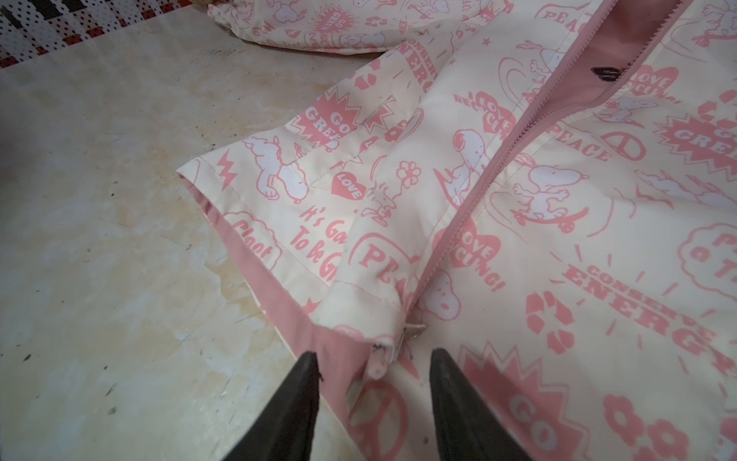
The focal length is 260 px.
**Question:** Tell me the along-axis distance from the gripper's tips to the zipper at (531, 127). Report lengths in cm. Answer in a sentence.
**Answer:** Depth-wise, along the approach, the zipper at (531, 127) lies in front of the fingers by 15.3 cm.

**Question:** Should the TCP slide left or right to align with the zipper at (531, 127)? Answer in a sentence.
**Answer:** Horizontally, the zipper at (531, 127) is offset from the gripper to the right.

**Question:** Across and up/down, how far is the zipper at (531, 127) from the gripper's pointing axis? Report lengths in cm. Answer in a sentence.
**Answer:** The in-plane displacement from the gripper axis to the zipper at (531, 127) amounts to 12.4 cm right and 6.3 cm up.

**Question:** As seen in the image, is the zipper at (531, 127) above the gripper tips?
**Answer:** Yes.

